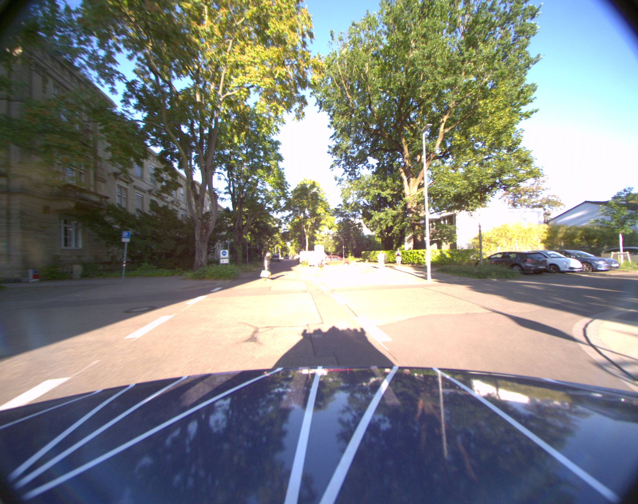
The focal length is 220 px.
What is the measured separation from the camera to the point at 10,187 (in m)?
14.5

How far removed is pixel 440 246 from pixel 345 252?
1231 inches

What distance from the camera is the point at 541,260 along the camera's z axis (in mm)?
13489

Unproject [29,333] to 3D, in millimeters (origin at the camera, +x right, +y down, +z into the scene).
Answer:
(-6921, 1886, 5331)

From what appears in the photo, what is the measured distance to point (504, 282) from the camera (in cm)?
1222

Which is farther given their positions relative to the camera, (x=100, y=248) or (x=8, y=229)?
(x=100, y=248)

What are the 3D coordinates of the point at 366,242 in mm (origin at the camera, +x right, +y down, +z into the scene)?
(10240, -2692, 49201)

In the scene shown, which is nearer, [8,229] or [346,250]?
[8,229]

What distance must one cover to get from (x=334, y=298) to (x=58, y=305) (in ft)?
35.5

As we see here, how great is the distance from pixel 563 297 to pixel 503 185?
7.80 meters

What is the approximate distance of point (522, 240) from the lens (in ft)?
67.8

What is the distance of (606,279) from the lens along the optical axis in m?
12.3

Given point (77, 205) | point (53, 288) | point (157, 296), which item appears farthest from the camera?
point (77, 205)

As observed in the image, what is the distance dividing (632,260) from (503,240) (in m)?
7.73

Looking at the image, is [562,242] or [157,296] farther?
[562,242]

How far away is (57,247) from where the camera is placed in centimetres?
1682

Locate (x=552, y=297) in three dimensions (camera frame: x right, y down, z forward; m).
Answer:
(8.08, 1.51, 7.79)

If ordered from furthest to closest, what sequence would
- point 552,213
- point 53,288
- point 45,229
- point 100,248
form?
point 552,213 > point 100,248 > point 45,229 > point 53,288

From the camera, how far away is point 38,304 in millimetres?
9142

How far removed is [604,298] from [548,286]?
286 cm

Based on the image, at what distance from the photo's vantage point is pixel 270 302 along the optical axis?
796 cm

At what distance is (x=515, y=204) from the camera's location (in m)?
46.2

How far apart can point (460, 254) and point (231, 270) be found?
1899cm
